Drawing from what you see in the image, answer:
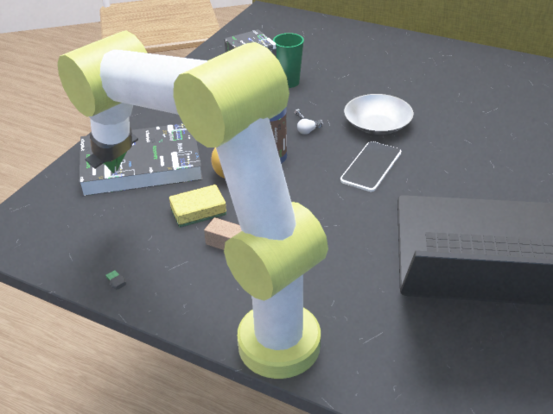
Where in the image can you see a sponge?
[198, 205]

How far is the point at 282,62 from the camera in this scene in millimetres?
1548

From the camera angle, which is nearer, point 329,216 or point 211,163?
point 329,216

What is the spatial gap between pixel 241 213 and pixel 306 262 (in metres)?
0.10

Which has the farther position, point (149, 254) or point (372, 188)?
point (372, 188)

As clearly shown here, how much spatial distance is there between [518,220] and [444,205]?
12.7 centimetres

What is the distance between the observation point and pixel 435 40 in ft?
5.74

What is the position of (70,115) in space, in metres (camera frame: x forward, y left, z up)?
(3.067, 0.896, 0.400)

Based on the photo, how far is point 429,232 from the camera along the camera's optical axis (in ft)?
3.90

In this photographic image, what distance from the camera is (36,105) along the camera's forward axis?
10.283 ft

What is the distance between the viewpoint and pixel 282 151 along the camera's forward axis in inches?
53.47

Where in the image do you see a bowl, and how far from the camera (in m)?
[378,113], 1.494 m

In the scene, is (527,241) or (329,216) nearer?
(527,241)

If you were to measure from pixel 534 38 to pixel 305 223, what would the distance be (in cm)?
105.1

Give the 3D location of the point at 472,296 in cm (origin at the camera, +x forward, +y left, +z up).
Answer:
(106.9, -29.6, -13.5)

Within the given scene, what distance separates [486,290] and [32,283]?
709 millimetres

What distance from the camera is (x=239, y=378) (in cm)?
100.4

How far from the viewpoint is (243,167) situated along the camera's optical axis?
0.82 metres

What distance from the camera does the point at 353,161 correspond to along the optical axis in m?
1.36
